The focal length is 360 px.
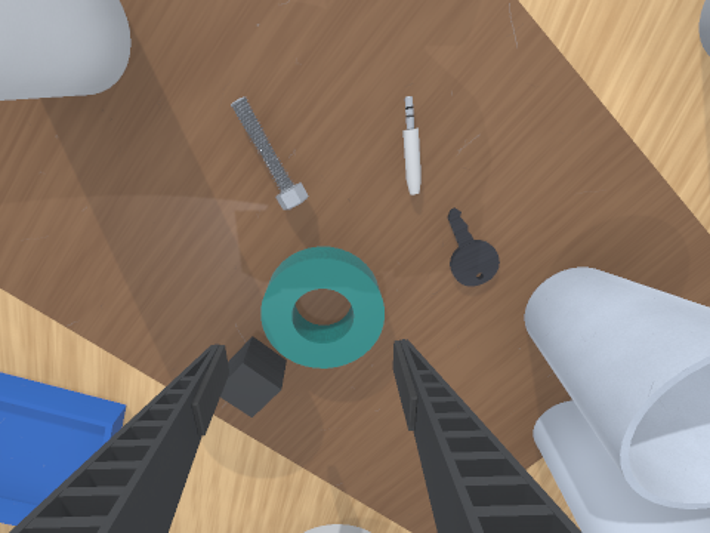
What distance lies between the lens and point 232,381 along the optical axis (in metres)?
0.187

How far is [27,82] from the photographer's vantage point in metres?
0.105

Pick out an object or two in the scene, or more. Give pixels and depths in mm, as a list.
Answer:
- block (253,376): 187 mm
- key (471,255): 195 mm
- cup (704,416): 167 mm
- plug (411,150): 170 mm
- bolt (264,144): 162 mm

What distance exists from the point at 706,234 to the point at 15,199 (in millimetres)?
357

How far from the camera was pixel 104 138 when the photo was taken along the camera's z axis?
164 mm

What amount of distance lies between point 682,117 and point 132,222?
274mm

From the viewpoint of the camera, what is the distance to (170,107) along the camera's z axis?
0.529ft

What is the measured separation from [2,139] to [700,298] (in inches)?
14.76

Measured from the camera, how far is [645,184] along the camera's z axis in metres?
0.192

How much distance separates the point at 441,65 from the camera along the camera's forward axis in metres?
0.165

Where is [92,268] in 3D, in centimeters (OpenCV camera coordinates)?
(-14.2, 0.1, 18.6)

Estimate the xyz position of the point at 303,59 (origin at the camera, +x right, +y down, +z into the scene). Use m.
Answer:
(-0.023, -0.091, 0.159)

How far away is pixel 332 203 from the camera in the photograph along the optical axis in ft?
0.601

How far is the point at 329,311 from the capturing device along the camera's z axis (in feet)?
0.674

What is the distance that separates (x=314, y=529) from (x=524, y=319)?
0.219 meters
